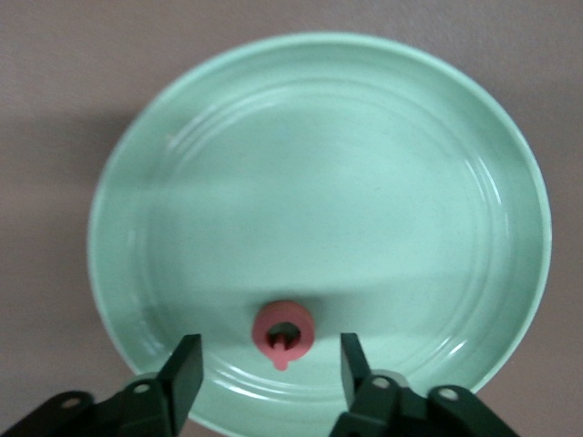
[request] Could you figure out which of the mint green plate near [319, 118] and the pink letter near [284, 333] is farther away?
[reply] The pink letter.
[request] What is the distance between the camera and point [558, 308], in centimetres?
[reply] Approx. 18.5 centimetres.
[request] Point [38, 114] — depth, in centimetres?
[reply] Approx. 15.3 centimetres.
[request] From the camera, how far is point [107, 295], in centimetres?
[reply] Approx. 15.2 centimetres.
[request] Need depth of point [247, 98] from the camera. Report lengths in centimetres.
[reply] Approx. 14.4 centimetres.
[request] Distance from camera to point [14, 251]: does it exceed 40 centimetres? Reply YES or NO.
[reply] NO.
